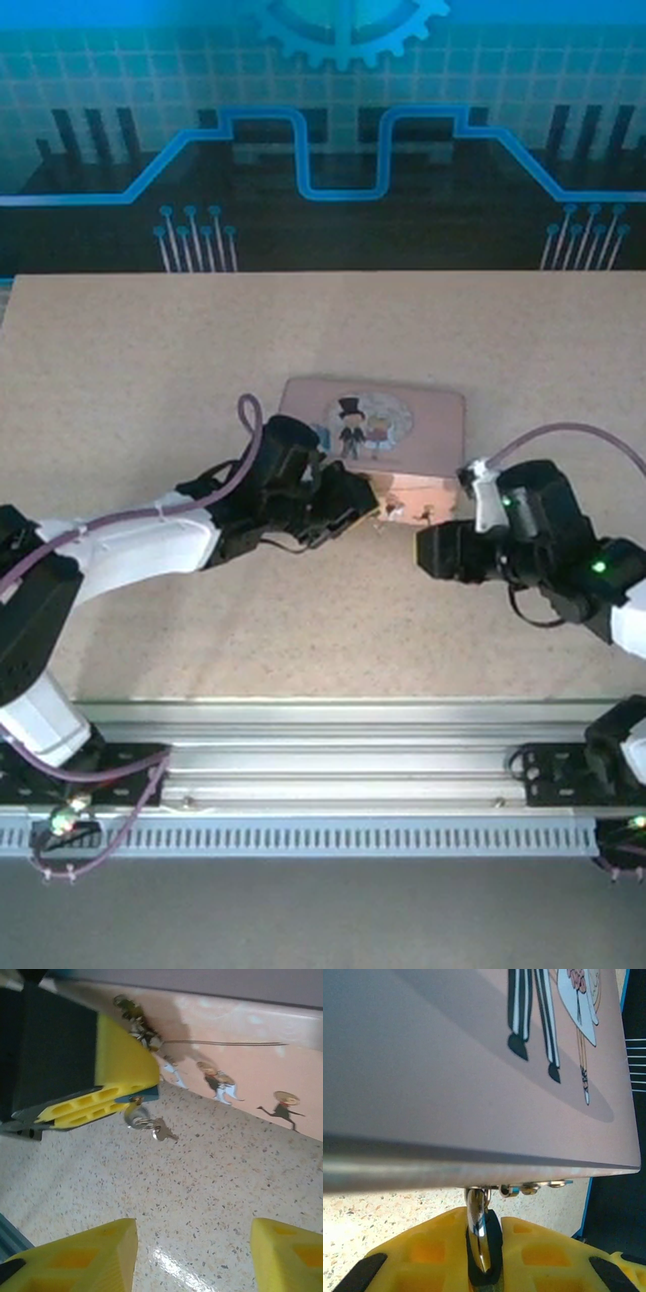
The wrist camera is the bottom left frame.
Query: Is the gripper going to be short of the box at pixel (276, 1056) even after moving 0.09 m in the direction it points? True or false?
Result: False
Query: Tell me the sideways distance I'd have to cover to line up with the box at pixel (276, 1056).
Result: It comes to 1.3 in to the right.
